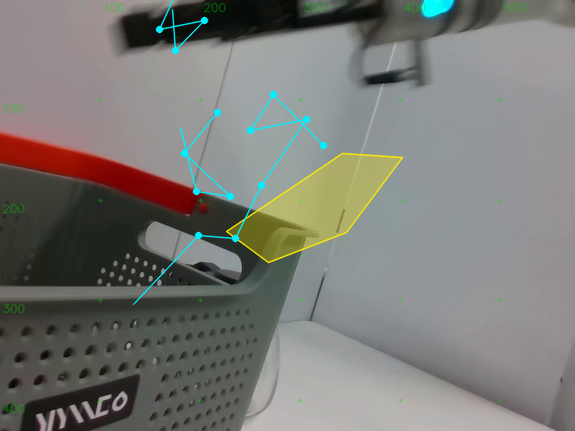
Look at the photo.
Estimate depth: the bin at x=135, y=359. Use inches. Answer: 10
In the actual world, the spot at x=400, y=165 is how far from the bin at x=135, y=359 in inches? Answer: 30
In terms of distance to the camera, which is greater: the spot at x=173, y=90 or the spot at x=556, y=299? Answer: spot at x=556, y=299
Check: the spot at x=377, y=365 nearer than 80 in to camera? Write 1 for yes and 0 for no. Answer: 1
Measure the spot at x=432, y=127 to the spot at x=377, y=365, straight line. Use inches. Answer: 16
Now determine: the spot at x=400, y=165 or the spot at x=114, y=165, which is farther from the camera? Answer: spot at x=400, y=165
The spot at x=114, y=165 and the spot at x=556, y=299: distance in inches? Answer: 26
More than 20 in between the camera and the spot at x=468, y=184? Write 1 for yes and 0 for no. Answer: 1
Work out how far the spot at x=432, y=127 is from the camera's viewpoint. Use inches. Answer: 36
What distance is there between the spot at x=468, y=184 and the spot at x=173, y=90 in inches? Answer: 20
